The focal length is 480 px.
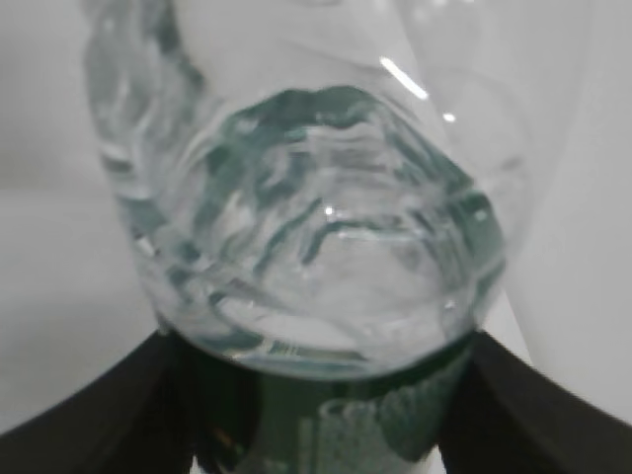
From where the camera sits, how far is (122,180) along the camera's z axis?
0.701 ft

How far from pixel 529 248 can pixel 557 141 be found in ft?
0.29

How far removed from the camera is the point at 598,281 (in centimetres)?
37.4

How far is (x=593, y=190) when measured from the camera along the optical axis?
37.0cm

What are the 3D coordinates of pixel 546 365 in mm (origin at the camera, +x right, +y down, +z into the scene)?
(189, 121, 404)

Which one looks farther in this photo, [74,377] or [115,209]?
[115,209]

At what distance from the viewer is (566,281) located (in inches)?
15.31

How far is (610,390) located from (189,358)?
1.276 ft

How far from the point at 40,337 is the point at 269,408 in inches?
4.80

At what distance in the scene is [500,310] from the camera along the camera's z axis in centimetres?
40.0

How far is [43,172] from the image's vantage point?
0.17m

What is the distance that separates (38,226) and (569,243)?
366 mm

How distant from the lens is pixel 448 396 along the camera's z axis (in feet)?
0.32

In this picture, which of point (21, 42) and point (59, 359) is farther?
point (21, 42)

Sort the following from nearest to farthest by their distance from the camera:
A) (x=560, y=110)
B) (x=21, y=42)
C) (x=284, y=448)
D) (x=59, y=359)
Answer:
(x=284, y=448) < (x=59, y=359) < (x=21, y=42) < (x=560, y=110)

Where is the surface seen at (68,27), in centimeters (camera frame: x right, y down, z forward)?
(-10.3, -7.9, 20.1)

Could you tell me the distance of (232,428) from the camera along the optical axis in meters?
0.07
